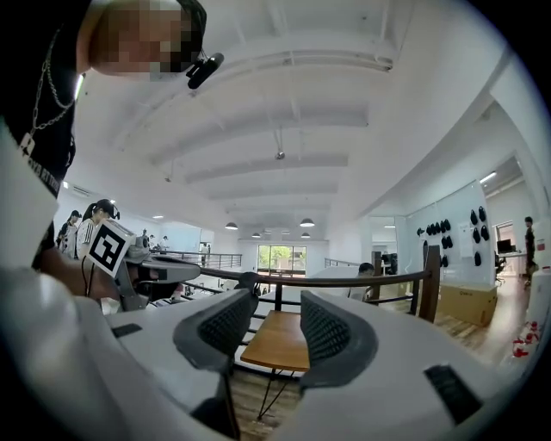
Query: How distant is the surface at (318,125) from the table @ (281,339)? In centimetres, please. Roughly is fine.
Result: 305 centimetres.
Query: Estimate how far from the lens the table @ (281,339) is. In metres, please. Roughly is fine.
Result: 0.59 metres.
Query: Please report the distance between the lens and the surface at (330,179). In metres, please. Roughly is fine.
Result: 4.03 metres.
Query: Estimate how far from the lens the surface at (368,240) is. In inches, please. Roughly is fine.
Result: 122 inches.
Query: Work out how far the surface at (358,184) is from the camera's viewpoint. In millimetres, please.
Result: 2653 millimetres.
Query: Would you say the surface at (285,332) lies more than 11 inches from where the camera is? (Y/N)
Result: Y.
